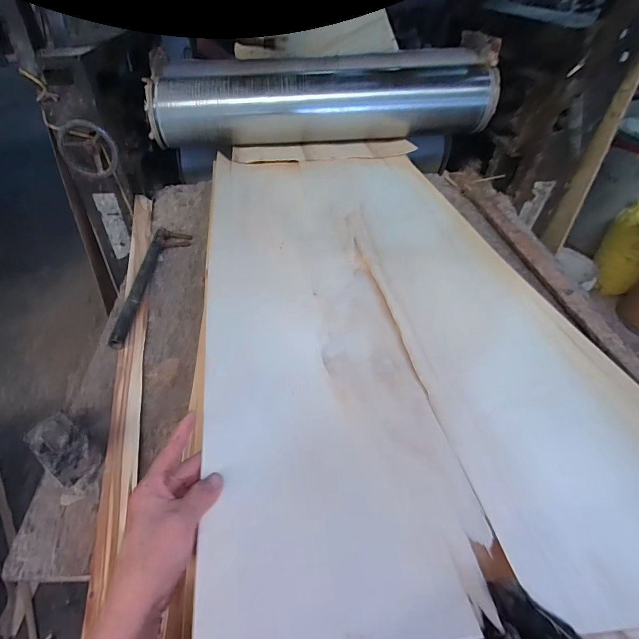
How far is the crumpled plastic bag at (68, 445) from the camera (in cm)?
62.6
